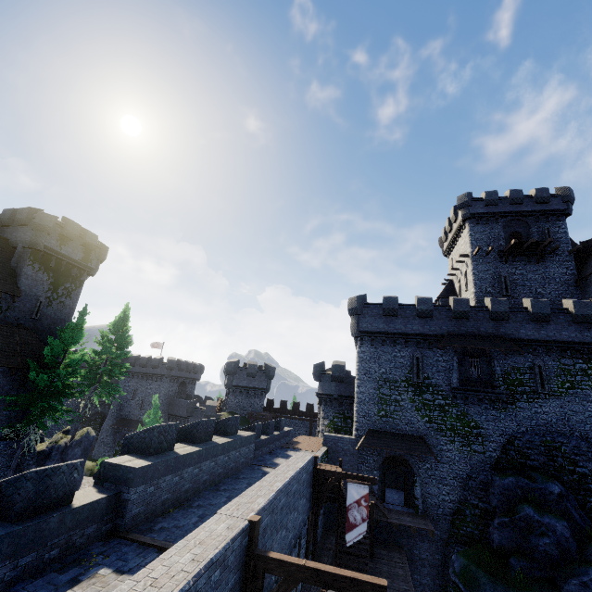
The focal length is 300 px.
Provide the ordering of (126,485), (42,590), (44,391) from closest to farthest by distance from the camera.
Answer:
(42,590), (126,485), (44,391)

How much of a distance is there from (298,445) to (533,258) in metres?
31.4

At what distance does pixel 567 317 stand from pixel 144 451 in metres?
31.4

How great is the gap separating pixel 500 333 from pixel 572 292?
1255 cm

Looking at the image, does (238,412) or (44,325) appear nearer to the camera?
(44,325)

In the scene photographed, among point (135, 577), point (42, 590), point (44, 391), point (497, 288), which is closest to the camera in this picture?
point (135, 577)

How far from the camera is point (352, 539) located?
14.8 meters

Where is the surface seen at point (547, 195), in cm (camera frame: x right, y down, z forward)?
(2823, -1127, 3321)

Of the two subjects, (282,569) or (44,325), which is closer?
(282,569)

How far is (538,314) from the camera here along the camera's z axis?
2472cm

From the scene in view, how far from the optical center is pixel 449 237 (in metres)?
41.3

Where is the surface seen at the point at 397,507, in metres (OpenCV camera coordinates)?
(8.19, 17.02, 23.78)

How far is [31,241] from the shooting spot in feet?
91.6

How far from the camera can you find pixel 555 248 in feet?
101

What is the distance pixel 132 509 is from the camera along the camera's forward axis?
8.50m

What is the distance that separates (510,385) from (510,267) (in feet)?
48.1

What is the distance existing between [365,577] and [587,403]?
86.5 ft

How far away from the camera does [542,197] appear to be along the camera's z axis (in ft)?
109

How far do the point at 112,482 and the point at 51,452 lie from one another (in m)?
24.6

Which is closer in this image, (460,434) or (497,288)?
(460,434)

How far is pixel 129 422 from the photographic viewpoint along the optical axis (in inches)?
1991

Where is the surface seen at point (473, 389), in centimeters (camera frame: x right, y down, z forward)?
(1458, 771, 2427)

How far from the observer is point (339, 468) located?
17.9m
